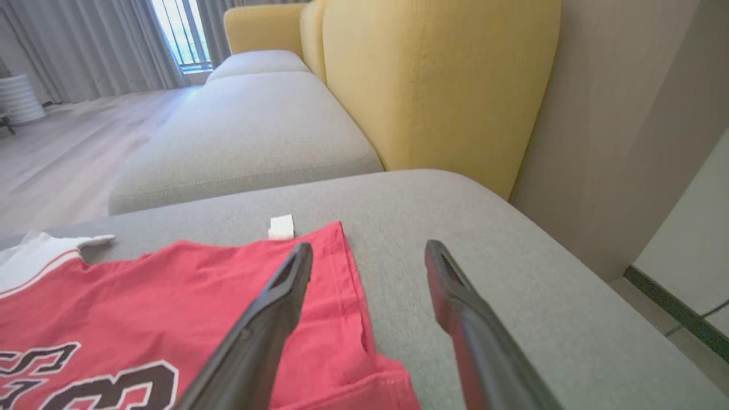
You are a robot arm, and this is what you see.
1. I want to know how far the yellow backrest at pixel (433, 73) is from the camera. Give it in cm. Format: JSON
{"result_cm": 48}
